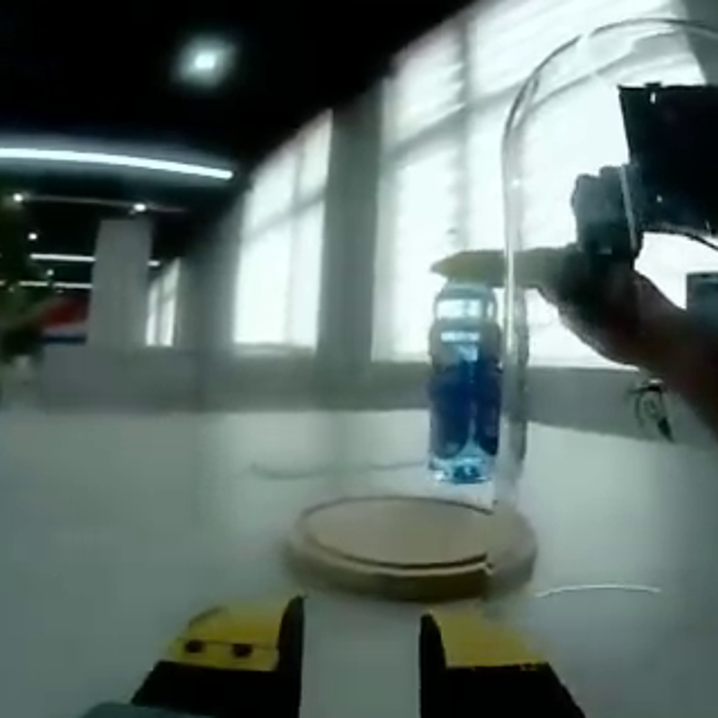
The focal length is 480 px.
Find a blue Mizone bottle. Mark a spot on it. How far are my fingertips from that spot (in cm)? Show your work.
Where the fingertips would meet: at (370, 582), depth ~ 12.4 cm
Blue Mizone bottle: at (467, 352), depth ~ 41.1 cm
Ahead = object depth - fingertip depth = 41.1 - 12.4 = 28.7 cm
Right of the fingertips ~ 7.9 cm
Down from the fingertips ~ -9.1 cm
Distance = sqrt(ahead**2 + right**2 + down**2) = sqrt(28.7**2 + 7.9**2 + (-9.1)**2) = 31.1 cm
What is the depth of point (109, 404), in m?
1.005
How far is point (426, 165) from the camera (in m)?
2.247
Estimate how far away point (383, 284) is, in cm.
253.4
